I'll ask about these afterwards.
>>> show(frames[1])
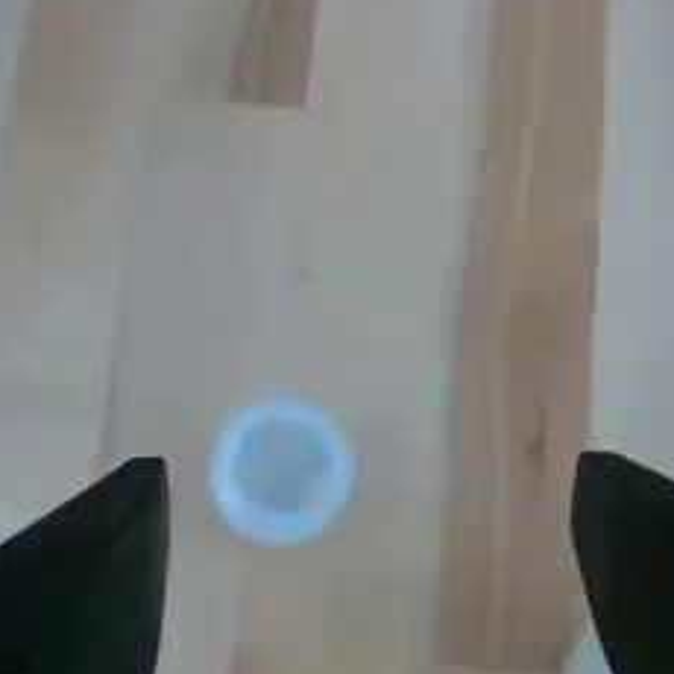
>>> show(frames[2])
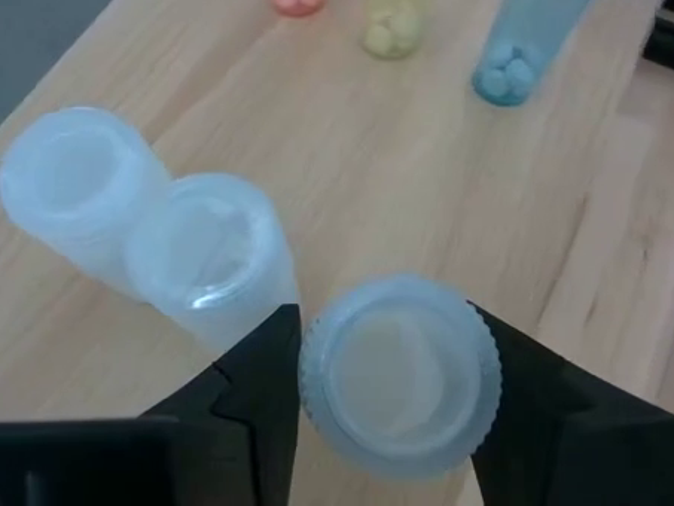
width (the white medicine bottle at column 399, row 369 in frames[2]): 3.0 cm
